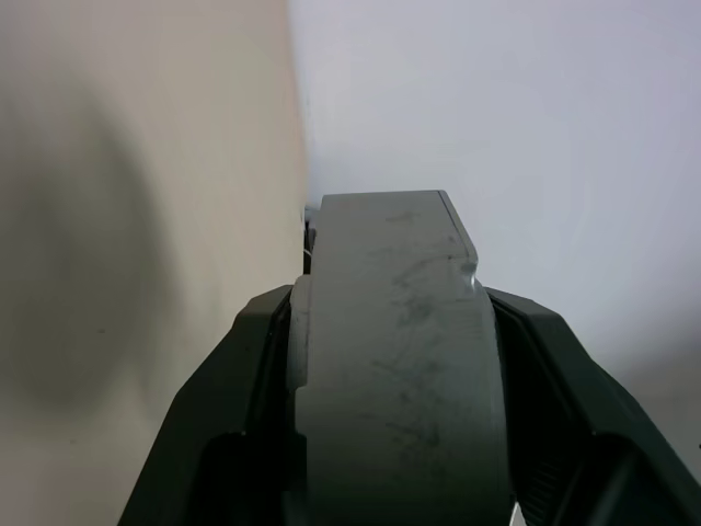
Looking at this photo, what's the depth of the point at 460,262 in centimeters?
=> about 8 centimetres
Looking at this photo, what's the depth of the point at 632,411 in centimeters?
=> about 6 centimetres
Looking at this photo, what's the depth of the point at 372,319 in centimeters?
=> about 7 centimetres
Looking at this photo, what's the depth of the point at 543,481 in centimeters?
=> about 6 centimetres
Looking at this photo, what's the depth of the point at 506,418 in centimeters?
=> about 7 centimetres
